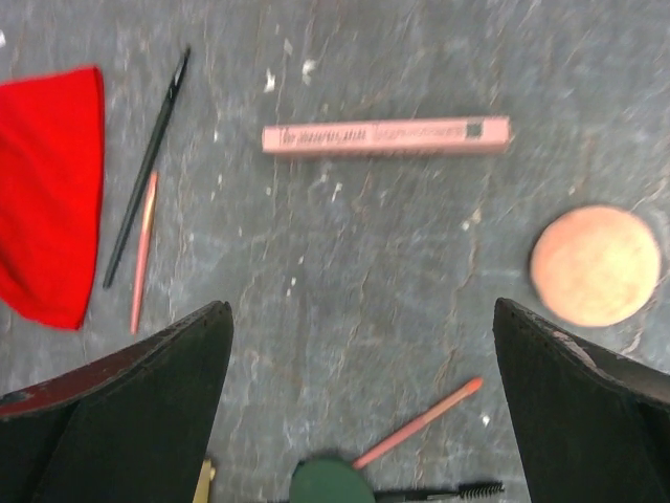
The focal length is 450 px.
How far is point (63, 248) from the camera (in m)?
0.296
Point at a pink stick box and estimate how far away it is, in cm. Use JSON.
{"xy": [460, 135], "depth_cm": 22.4}
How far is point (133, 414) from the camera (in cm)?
8.4
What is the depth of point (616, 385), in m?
0.078
